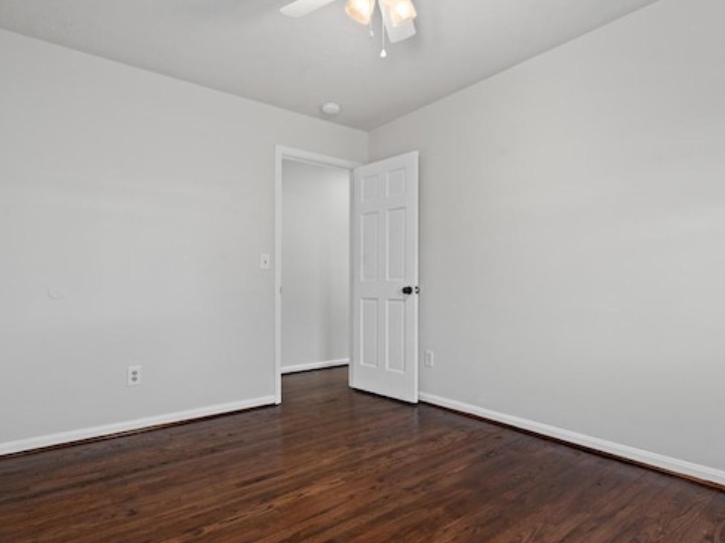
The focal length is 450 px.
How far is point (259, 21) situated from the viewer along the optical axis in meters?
2.59

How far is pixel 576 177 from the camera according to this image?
2.71 m

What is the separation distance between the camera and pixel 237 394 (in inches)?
138

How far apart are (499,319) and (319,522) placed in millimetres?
1872

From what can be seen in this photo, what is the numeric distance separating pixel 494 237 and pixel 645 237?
995 mm

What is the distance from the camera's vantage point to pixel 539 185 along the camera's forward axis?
2.92m

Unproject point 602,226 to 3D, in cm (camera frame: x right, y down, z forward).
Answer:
(140, -26, 258)

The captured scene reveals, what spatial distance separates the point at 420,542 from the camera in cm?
168

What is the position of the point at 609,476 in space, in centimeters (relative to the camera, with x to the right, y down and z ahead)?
(127, 105, 223)

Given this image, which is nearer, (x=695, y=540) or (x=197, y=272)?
(x=695, y=540)

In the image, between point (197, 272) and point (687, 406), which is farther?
point (197, 272)

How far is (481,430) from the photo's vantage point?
2973 millimetres

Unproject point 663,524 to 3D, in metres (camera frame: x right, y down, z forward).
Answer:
(1.24, 1.04, 1.78)

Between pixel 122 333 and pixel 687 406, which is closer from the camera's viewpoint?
pixel 687 406

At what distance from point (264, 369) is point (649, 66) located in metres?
3.26

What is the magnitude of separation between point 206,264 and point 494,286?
211 centimetres

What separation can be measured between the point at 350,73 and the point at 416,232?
49.5 inches

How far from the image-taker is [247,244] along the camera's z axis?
3.61m

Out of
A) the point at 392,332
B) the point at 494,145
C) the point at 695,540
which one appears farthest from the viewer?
the point at 392,332

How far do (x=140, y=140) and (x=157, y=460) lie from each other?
81.1 inches

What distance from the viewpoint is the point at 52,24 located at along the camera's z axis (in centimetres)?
264

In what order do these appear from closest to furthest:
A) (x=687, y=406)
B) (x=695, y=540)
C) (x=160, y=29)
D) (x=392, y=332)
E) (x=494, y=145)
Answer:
(x=695, y=540) → (x=687, y=406) → (x=160, y=29) → (x=494, y=145) → (x=392, y=332)

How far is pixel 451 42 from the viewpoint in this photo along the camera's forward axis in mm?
2753
